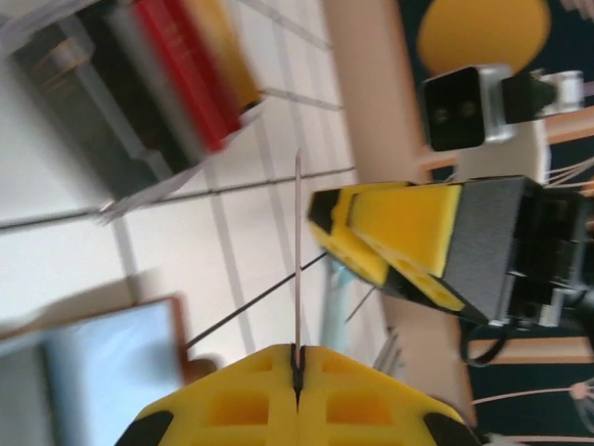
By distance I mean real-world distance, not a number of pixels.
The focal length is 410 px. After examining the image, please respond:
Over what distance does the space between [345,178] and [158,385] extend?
46.9 cm

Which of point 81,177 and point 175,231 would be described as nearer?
point 81,177

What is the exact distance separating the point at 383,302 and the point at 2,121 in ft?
2.160

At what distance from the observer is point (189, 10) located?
0.226 meters

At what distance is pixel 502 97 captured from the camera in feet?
0.652

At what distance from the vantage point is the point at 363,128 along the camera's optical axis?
2.314ft

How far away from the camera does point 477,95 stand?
0.203m

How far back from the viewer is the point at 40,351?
0.589ft

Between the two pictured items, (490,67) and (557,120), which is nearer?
(490,67)

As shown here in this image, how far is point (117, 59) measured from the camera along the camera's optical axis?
0.192 m

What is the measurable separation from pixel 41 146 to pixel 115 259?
7.2 cm

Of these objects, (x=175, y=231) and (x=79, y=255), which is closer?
(x=79, y=255)

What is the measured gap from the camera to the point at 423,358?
740mm

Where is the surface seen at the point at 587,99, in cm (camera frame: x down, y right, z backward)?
(-18.1, 42.6, -59.0)

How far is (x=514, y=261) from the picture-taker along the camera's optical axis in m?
0.171

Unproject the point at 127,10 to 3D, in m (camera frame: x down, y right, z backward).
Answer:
(-0.105, -0.084, -0.196)

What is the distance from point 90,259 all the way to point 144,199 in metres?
0.047
